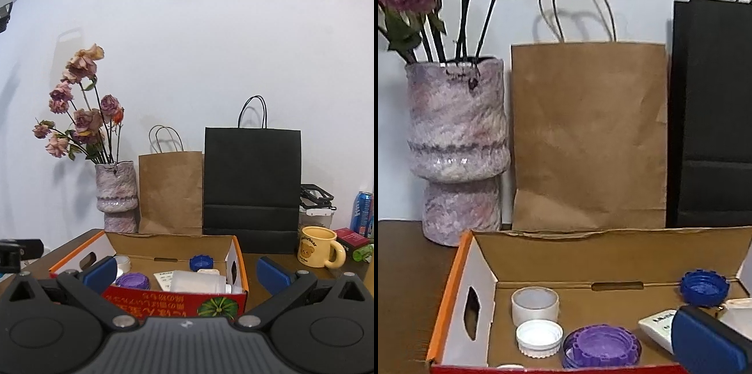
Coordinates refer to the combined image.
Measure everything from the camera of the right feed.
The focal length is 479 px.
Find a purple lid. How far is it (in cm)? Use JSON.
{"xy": [601, 345], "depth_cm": 37.1}
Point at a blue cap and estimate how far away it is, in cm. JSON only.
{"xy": [703, 288], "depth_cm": 45.6}
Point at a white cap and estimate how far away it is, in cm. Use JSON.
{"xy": [538, 337], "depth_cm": 40.0}
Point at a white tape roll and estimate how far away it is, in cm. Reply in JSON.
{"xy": [534, 305], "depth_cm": 45.3}
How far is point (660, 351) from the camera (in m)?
0.394
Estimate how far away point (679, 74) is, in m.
0.554
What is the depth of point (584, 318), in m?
0.453
